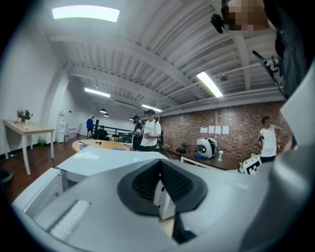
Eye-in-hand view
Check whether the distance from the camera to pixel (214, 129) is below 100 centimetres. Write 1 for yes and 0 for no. 0
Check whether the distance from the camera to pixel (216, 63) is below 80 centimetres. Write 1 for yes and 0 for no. 0
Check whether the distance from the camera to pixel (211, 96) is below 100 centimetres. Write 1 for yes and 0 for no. 0
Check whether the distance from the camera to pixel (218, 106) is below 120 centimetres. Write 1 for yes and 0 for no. 0
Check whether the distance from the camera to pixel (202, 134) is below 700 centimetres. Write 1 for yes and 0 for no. 1
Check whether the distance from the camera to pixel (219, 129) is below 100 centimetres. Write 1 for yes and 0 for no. 0
